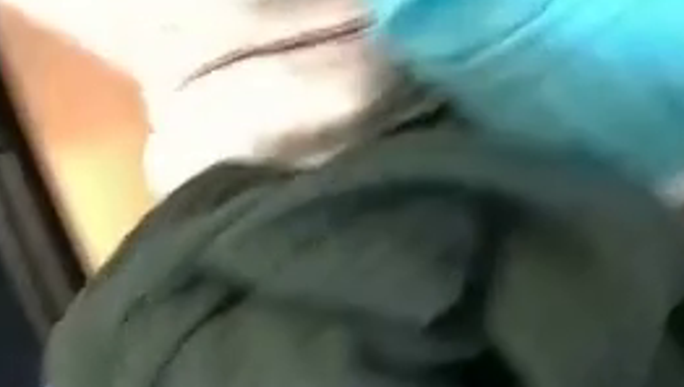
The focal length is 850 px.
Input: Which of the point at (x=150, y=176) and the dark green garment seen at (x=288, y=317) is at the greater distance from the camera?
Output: the point at (x=150, y=176)
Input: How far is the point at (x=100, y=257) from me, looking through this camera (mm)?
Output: 322 millimeters
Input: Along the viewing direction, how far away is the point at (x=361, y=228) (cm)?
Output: 16.2 centimeters
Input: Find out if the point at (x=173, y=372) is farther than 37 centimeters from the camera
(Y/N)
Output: N
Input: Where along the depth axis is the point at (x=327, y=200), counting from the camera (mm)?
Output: 163 millimeters
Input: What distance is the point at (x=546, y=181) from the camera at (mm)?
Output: 151 millimeters
